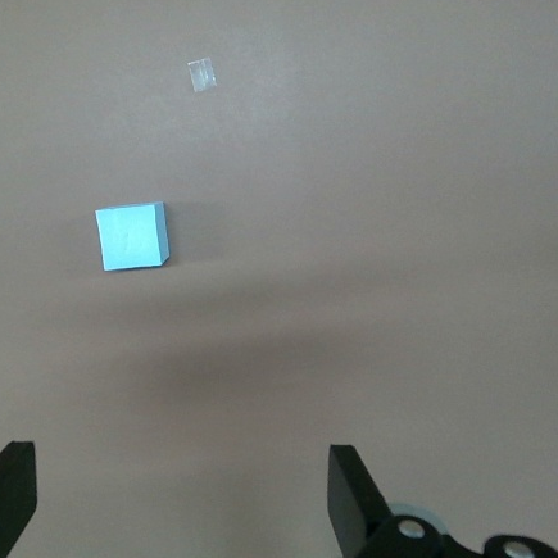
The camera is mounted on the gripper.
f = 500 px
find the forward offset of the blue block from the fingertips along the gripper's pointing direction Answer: 13.4 in
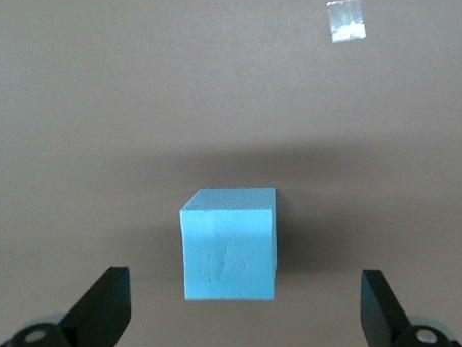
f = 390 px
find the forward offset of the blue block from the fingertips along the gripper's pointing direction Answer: 3.4 in
